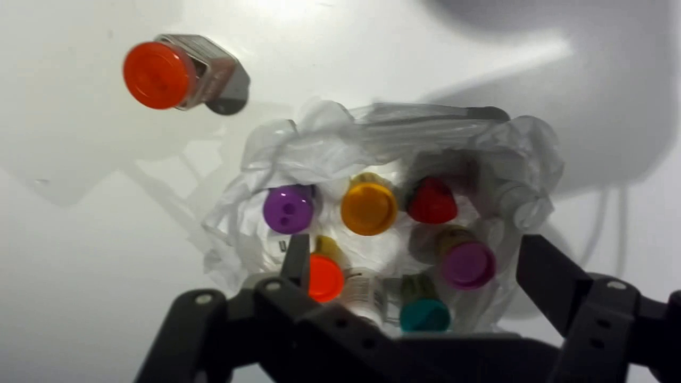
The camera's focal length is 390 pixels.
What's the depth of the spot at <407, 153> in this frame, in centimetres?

34.3 centimetres

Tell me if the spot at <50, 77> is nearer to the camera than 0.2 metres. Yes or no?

No

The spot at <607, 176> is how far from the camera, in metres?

0.386 metres

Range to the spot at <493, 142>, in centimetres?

33.3 centimetres

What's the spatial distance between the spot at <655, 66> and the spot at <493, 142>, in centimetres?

16.4 centimetres

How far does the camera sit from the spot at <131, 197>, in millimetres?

407 millimetres

